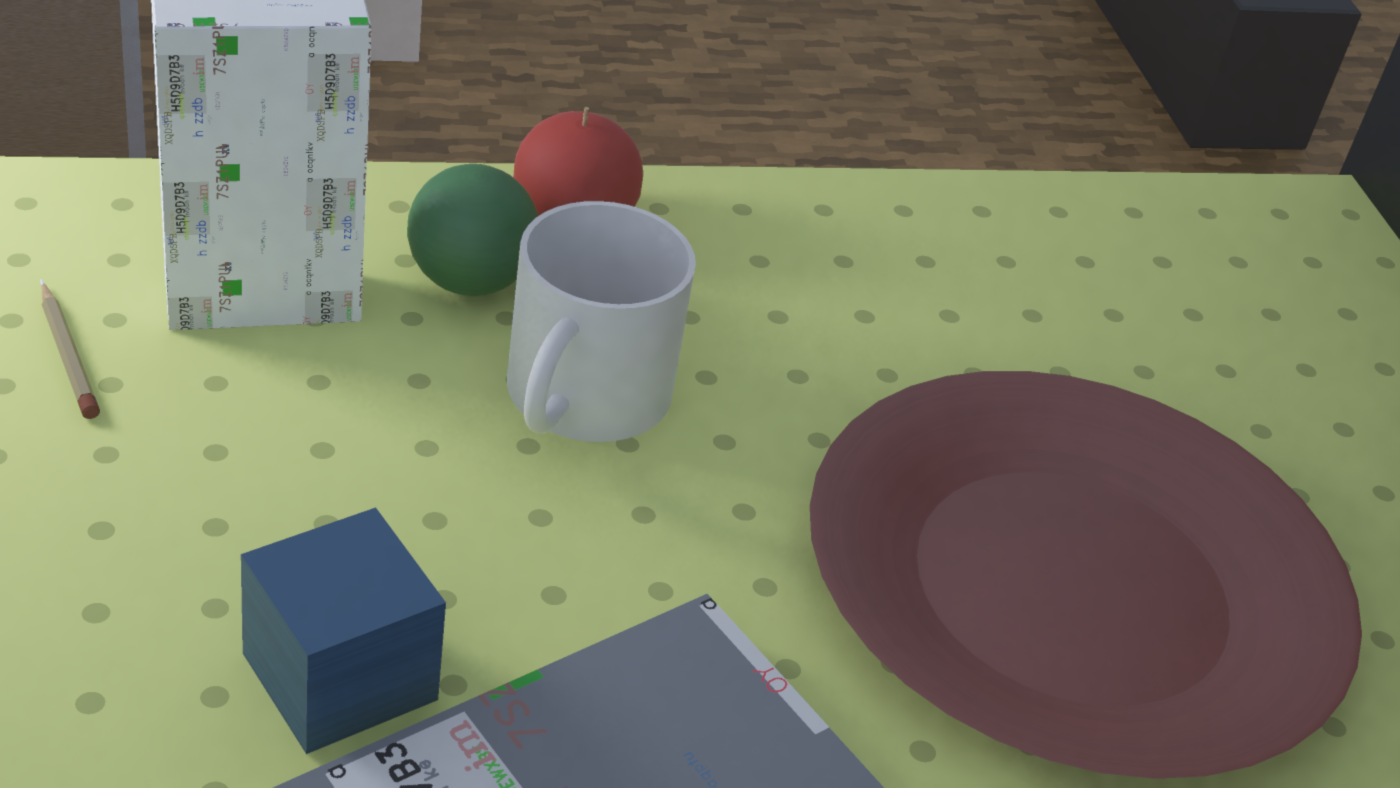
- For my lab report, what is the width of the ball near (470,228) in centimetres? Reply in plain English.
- I'd put it at 6 centimetres.
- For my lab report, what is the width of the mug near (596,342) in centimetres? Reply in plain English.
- I'd put it at 8 centimetres.
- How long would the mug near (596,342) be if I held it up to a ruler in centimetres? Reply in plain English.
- Best guess, 11 centimetres.
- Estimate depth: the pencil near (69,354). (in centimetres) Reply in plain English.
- About 90 centimetres from the camera.
